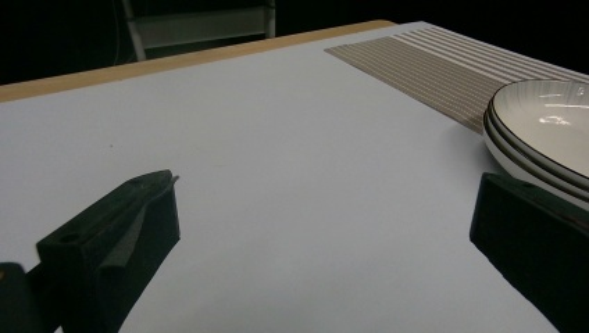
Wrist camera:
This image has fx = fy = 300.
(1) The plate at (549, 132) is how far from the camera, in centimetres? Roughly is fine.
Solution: 31 centimetres
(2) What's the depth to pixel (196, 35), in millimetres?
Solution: 1615 millimetres
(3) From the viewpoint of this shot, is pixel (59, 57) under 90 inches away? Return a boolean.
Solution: true
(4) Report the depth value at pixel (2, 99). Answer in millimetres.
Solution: 347 millimetres
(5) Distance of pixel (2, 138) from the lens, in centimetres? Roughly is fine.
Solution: 27 centimetres
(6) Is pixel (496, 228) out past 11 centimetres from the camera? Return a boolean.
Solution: false
